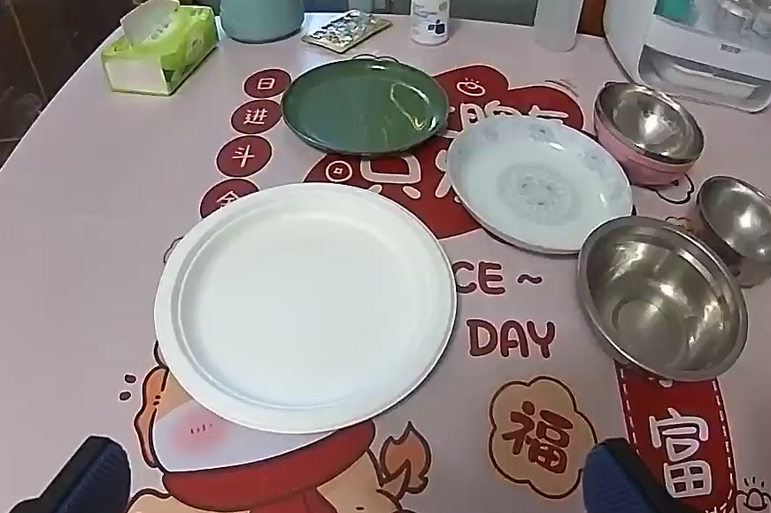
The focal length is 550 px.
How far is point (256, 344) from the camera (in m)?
0.399
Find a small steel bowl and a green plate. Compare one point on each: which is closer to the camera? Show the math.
Small steel bowl: pixel (661, 302), depth ≈ 41.0 cm
Green plate: pixel (361, 106), depth ≈ 56.6 cm
Comparison: 41.0 < 56.6
Answer: small steel bowl
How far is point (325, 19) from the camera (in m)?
0.706
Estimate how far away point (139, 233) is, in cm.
47.1
